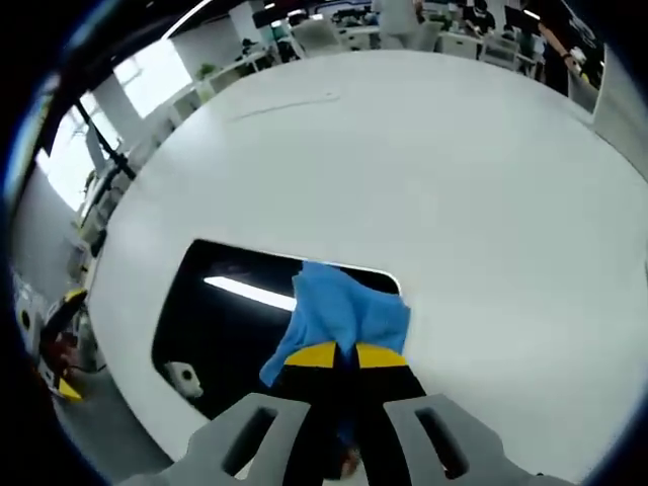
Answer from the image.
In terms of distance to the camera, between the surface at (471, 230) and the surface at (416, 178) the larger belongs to the surface at (416, 178).
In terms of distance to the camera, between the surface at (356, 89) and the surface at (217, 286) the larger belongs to the surface at (356, 89).
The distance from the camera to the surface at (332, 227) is 18.4 cm.
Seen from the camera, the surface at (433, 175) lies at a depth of 19.0 cm.
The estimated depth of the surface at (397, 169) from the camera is 20.2 cm.
